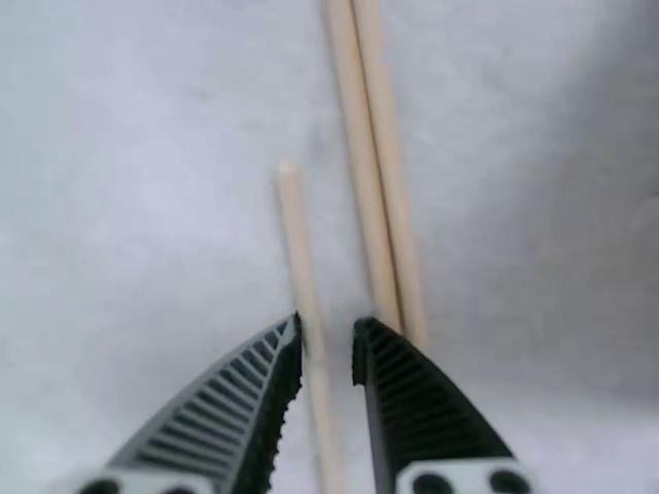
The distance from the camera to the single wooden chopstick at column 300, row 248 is 114 millimetres.
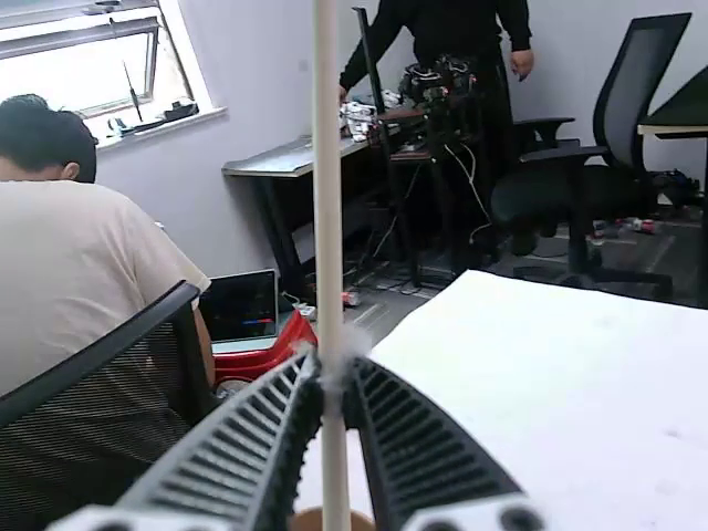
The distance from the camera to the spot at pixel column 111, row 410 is 578 millimetres.
